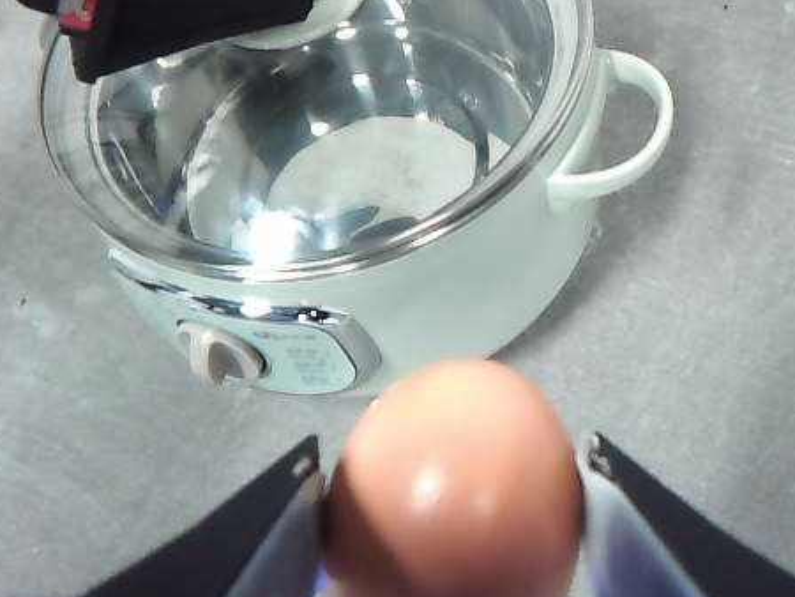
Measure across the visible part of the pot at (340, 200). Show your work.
Physical size ≈ 22.5 cm
Edges: (126, 287), (591, 0)
Apparent size = √((591 - 126)² + (287 - 0)²) = 546 px
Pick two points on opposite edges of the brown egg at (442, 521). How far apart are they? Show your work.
Physical size ≈ 3.8 cm
Edges: (327, 521), (580, 521)
Apparent size = 580 - 327 = 253 px
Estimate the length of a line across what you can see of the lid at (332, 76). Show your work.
Physical size ≈ 23.9 cm
Edges: (43, 99), (589, 57)
Apparent size = √((589 - 43)² + (99 - 57)²) = 548 px
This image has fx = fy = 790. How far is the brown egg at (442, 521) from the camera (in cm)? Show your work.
Distance = focal length · physical size / apparent size = 790 · 3.8 / 253 = 11.9 cm
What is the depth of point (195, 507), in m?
0.40
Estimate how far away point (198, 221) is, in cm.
41.1
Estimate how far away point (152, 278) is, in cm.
31.4
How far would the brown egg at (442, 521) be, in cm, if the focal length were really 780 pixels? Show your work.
Distance = focal length · physical size / apparent size = 780 · 3.8 / 253 = 11.7 cm
